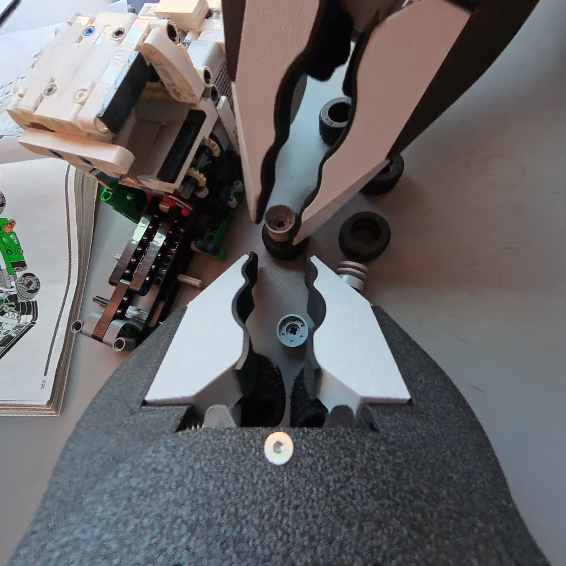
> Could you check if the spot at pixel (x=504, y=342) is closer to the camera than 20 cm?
Yep.
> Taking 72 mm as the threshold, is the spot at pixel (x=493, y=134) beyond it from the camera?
Yep.
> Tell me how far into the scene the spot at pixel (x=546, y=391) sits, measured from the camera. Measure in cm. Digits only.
12.2
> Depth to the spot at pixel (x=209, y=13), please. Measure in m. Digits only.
0.132
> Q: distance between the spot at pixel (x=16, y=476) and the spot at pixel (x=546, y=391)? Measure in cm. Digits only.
30.6
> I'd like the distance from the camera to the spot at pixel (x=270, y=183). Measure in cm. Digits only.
12.3
